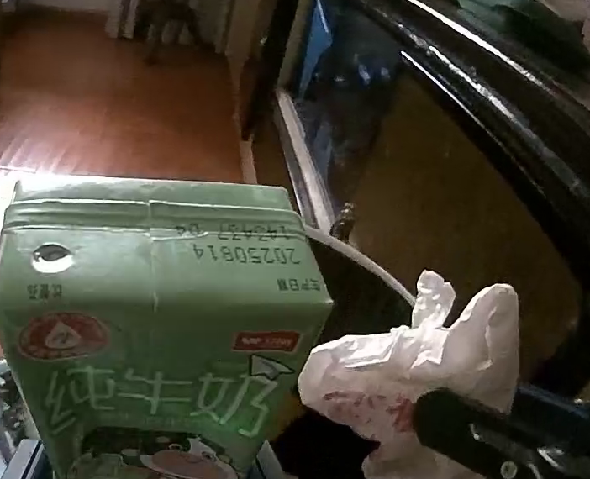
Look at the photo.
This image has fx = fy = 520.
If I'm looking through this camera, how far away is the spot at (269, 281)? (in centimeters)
~7.2cm
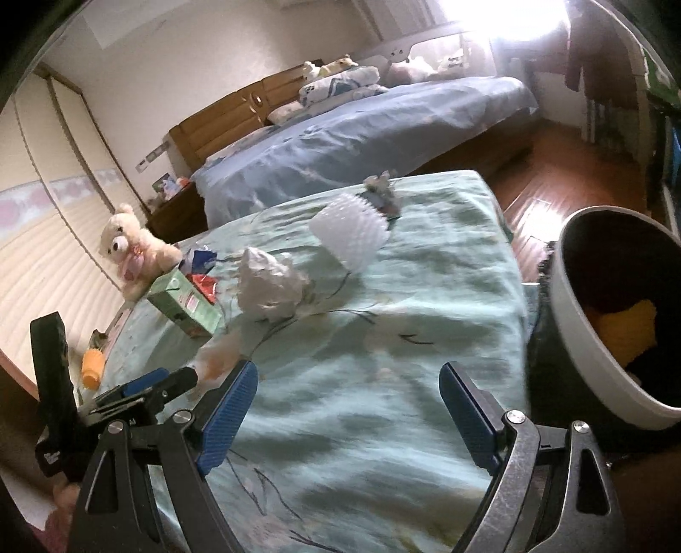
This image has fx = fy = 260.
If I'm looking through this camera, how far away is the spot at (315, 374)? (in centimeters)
~19.4cm
